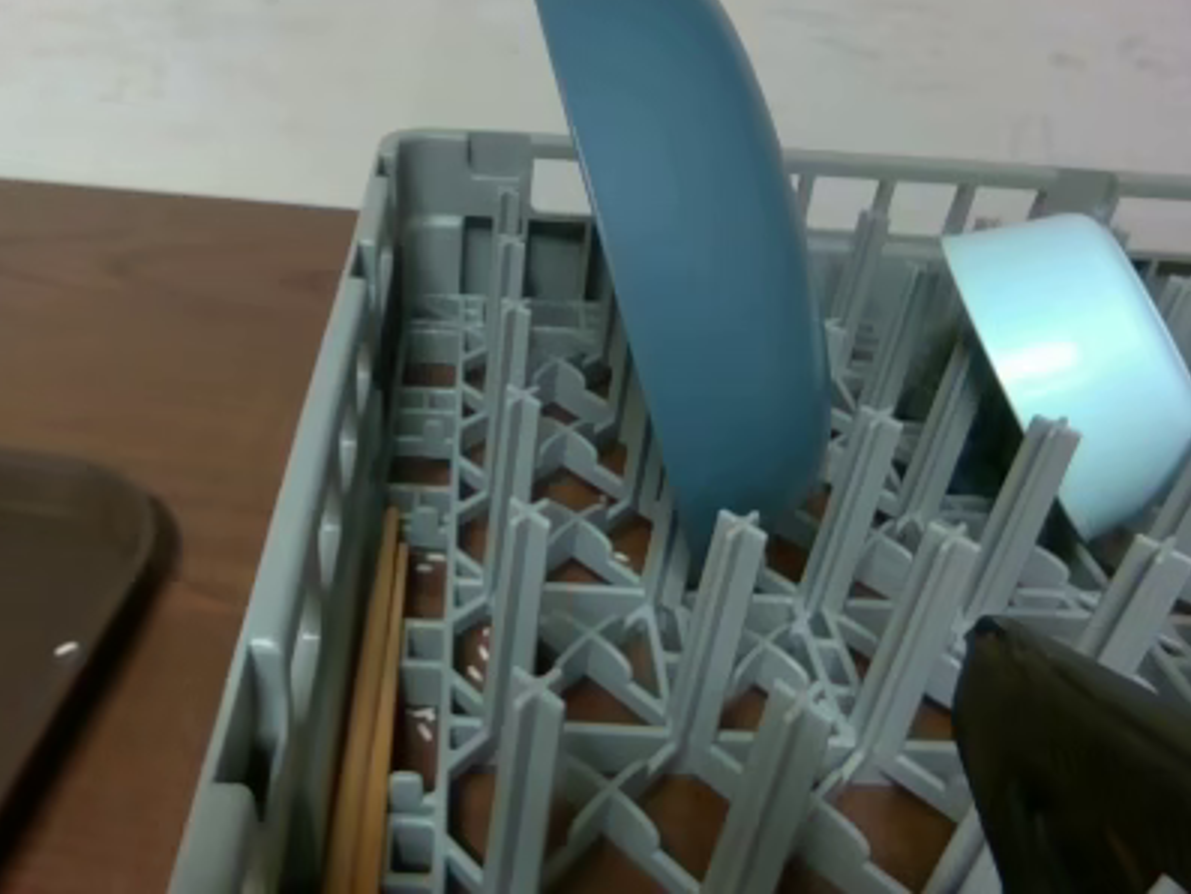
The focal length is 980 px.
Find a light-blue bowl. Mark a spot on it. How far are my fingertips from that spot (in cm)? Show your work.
Where the fingertips would meet: pixel (459, 707), depth: about 9.5 cm
Light-blue bowl: pixel (1060, 310), depth: about 31.1 cm
Forward = object depth - fingertip depth = 31.1 - 9.5 = 21.6 cm
Right of the fingertips: about 19.3 cm
Down from the fingertips: about -4.7 cm
Straight-line distance = sqrt(forward^2 + right^2 + down^2) = sqrt(21.6^2 + 19.3^2 + (-4.7)^2) = 29.3 cm
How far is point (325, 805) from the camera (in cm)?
22.7
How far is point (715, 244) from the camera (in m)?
0.228
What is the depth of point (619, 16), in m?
0.238
